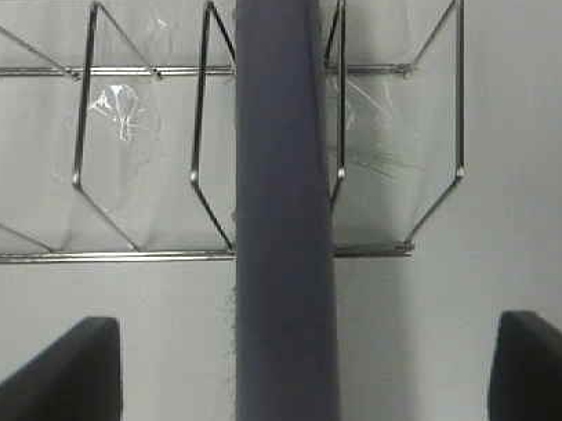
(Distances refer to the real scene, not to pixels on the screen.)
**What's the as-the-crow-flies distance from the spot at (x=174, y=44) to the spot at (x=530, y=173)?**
16.8 centimeters

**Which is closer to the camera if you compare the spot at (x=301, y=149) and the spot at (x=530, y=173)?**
the spot at (x=301, y=149)

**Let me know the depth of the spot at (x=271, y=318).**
18.4 centimeters

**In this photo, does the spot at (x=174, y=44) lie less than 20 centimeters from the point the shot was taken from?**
no

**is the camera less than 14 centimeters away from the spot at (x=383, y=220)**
no

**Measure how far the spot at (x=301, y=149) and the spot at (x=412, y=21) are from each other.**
14.0 centimeters

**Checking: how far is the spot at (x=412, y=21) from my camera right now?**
31.1 centimeters

